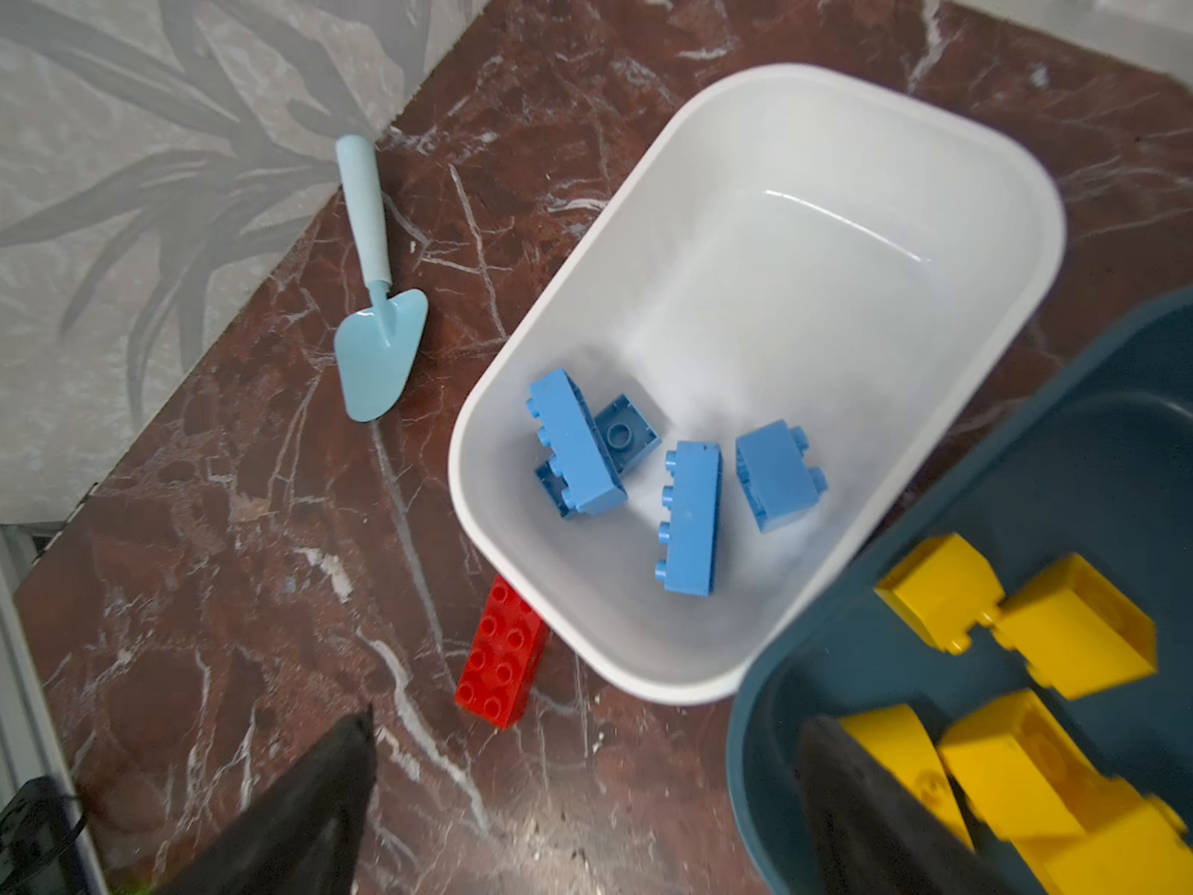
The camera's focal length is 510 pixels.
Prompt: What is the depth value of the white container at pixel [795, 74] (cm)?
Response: Around 22.0 cm

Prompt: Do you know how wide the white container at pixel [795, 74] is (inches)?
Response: Around 6.4 in

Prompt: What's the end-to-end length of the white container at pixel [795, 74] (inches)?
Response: Around 9.6 in

